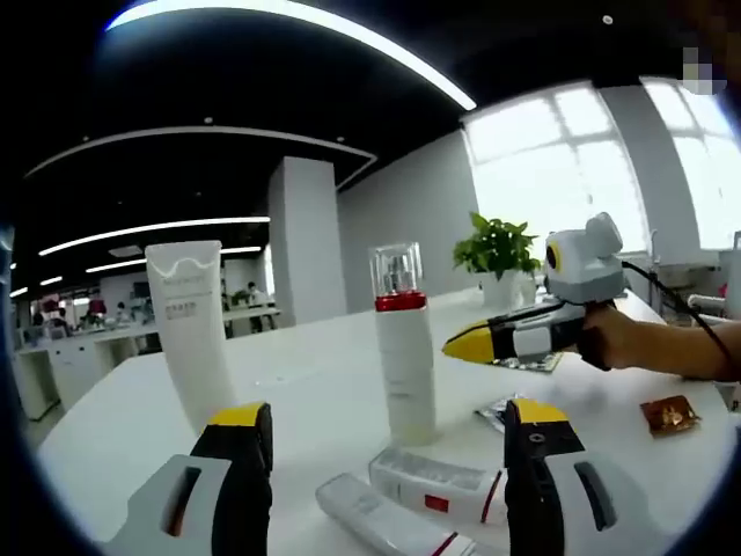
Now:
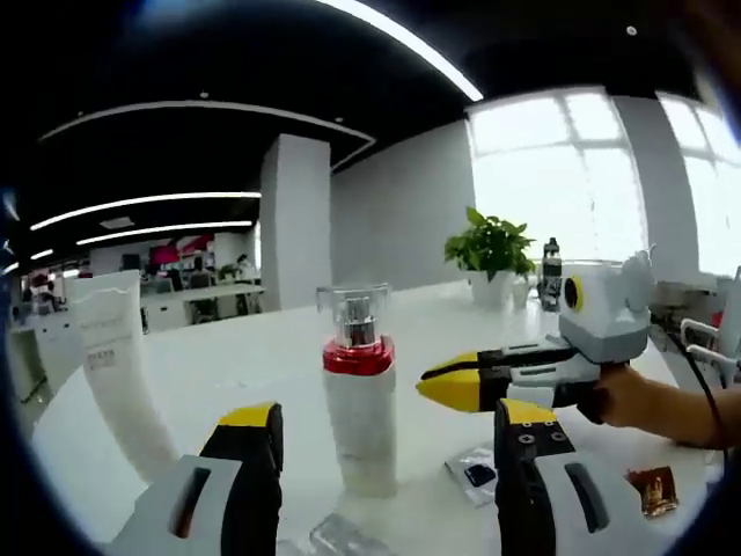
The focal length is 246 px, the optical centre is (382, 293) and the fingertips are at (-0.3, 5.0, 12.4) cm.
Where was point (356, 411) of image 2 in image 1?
[403, 346]
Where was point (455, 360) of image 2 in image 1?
[470, 326]
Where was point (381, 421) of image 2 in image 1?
[423, 354]
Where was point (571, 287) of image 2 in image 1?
[550, 253]
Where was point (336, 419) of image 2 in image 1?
[385, 358]
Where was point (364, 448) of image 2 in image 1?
[410, 378]
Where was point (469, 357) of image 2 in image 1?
[481, 323]
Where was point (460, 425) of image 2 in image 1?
[483, 380]
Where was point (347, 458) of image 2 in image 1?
[396, 396]
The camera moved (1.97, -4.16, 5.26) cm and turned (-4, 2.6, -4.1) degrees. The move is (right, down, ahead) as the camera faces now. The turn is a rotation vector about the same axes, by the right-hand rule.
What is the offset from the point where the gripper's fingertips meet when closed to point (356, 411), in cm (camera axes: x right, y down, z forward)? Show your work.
Match in image 1: (403, 346)
Lens distortion: too large to triangulate
Depth by eye: about 12.6 cm
Right of the camera: about -1.4 cm
Down from the camera: about 6.6 cm
From the fingertips = (right, down, depth) - fingertips = (-1.4, 6.6, 12.6) - (-0.3, 5.0, 12.4) = (-1.1, 1.6, 0.2) cm
Would the fingertips close on that exact spot? maybe
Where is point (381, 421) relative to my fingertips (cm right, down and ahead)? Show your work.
Match in image 1: (423, 354)
Lens distortion: too large to triangulate
Depth by eye: about 13.1 cm
Right of the camera: about -0.1 cm
Down from the camera: about 7.5 cm
From the fingertips = (right, down, depth) - fingertips = (-0.1, 7.5, 13.1) - (-0.3, 5.0, 12.4) = (0.2, 2.5, 0.7) cm
Would the fingertips close on that exact spot? no
